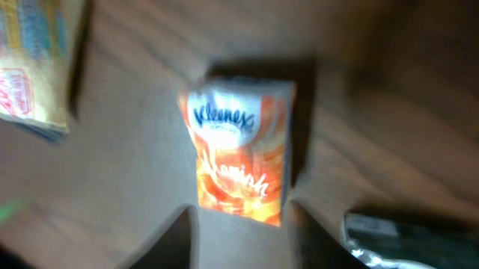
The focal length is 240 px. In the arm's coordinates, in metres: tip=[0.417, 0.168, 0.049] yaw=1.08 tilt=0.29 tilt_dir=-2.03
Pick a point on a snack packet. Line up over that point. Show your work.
Snack packet: at (39, 22)
Going straight down, the gripper lands at: (252, 184)
Offset right in the picture ≈ -0.108 m
Offset up in the picture ≈ 0.071 m
Picture right, in the arm's axes = (cos(yaw), sin(yaw)) = (cos(1.08), sin(1.08)) = (0.471, 0.882)
Picture up, in the arm's axes = (-sin(yaw), cos(yaw)) = (-0.882, 0.471)
Move = offset right × picture right + offset up × picture up = -0.108 × (0.471, 0.882) + 0.071 × (-0.882, 0.471) = (-0.113, -0.062) m
Goal = tip + move = (0.417, 0.168) + (-0.113, -0.062) = (0.304, 0.106) m
Distance to move = √((-0.113)² + (-0.062)²) = 0.129 m
Lined up before moving (within 0.02 m)? 0.129 ≥ 0.02, so no
